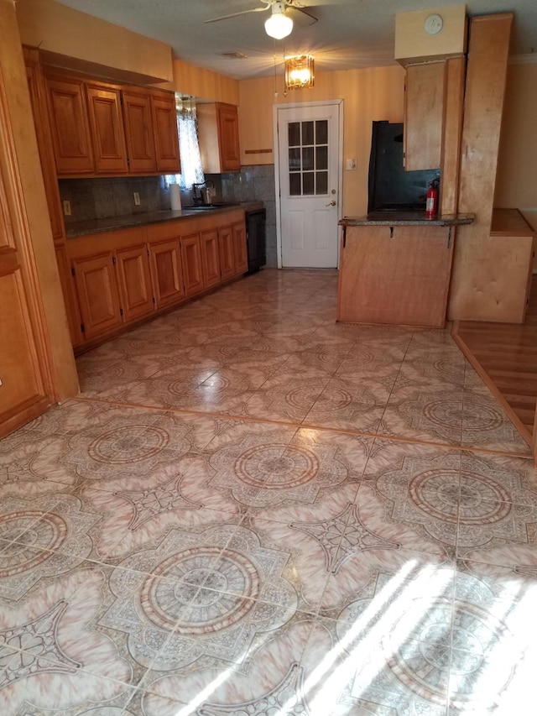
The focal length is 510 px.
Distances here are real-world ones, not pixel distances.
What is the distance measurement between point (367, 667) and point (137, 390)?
7.33 ft

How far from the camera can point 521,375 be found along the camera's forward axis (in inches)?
127

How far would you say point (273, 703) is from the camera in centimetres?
128

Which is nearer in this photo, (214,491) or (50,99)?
(214,491)

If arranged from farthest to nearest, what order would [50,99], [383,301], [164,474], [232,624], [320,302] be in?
[320,302]
[383,301]
[50,99]
[164,474]
[232,624]

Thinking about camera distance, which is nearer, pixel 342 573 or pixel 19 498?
pixel 342 573

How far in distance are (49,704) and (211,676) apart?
0.41 metres

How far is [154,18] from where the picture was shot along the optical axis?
3.92 m

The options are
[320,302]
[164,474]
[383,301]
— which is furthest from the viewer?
[320,302]

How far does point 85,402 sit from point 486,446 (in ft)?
7.31

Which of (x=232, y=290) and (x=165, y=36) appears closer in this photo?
(x=165, y=36)

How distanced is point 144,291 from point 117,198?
44.3 inches

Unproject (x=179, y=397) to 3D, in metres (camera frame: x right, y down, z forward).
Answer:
(-0.54, 0.24, 3.09)

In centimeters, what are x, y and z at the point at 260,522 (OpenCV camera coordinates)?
(-3, 63, 194)

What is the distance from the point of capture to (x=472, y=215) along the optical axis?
4227 mm

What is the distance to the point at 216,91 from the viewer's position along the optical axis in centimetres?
611

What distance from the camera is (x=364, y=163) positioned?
632 cm

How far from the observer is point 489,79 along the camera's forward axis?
13.0 ft

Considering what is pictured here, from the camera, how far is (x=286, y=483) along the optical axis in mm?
2186

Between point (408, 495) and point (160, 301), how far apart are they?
341 cm

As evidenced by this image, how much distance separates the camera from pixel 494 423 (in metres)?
2.63

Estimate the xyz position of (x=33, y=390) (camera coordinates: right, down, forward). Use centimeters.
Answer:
(-134, 19, 289)

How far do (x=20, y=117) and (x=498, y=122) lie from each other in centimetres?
345
